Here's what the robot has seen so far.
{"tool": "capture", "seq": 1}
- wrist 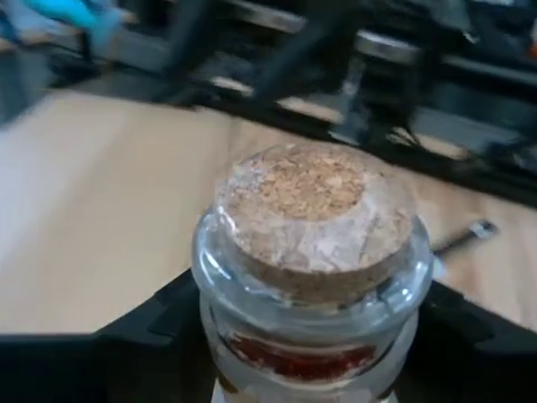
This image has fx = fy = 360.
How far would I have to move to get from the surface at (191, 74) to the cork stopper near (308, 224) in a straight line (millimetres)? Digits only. 191
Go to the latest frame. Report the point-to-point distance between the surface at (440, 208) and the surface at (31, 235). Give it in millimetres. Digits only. 606
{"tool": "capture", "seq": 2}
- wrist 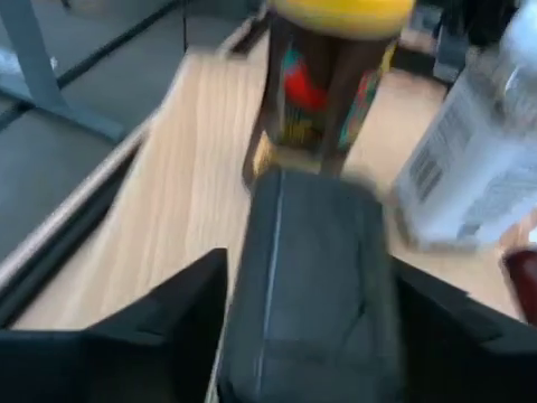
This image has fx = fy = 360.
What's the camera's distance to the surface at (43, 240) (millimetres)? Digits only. 301
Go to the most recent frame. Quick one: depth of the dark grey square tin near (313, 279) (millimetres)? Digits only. 69
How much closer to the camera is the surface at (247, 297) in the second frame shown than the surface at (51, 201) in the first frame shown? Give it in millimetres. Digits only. 205
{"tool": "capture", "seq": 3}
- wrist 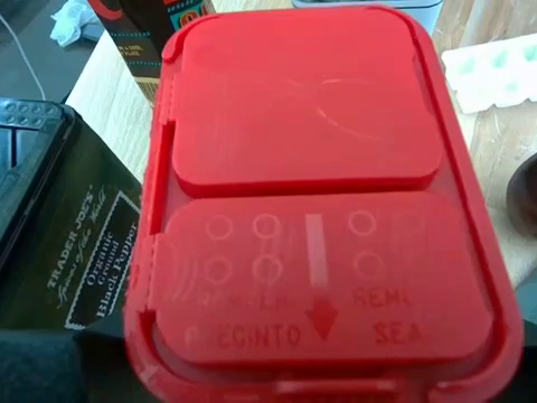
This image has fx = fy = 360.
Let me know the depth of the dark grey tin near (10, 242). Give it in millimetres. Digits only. 76
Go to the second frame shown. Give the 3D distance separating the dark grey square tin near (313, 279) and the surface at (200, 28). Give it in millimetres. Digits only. 2687
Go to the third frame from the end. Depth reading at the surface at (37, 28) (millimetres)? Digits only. 1134
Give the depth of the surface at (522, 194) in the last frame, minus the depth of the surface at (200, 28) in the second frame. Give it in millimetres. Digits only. -2173
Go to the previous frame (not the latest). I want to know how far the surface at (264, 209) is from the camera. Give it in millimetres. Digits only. 81
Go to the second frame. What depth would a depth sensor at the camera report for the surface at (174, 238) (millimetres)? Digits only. 174
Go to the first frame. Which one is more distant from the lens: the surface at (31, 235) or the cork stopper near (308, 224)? surface at (31, 235)
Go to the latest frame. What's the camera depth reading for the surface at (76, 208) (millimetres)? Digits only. 97
